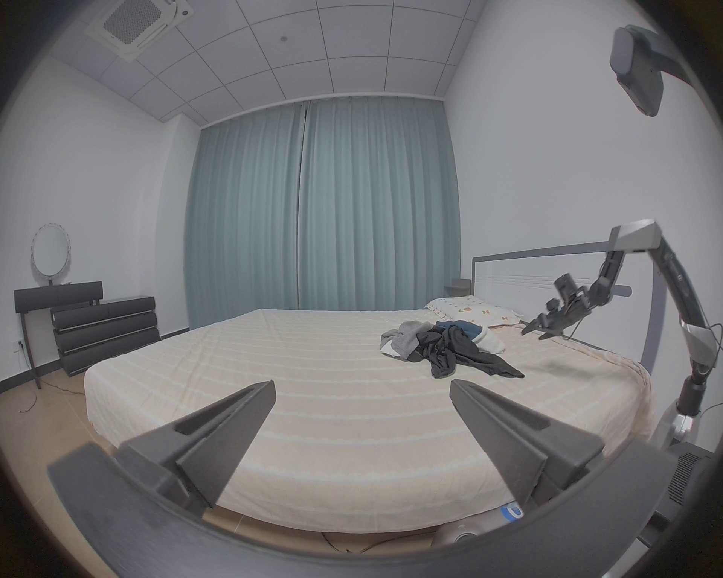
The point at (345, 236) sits 6 ft from the camera.
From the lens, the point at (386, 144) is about 6 ft away.
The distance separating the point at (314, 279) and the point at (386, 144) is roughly 5 ft.
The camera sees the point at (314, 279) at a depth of 6 ft.
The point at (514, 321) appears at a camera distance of 3 ft.
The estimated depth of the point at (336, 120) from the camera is 6 ft.
